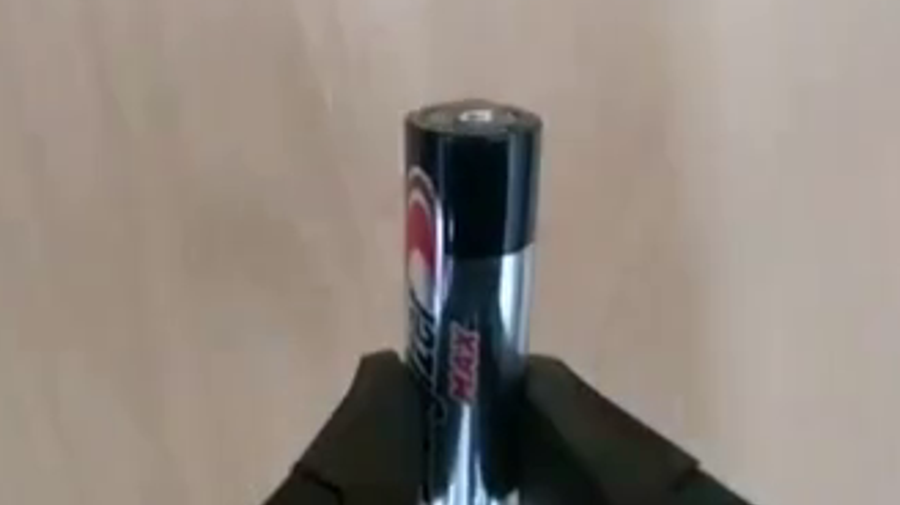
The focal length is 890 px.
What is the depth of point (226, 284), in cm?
14.8
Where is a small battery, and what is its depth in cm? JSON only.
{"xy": [470, 135], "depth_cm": 8.4}
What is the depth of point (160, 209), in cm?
14.5
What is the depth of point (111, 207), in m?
0.144
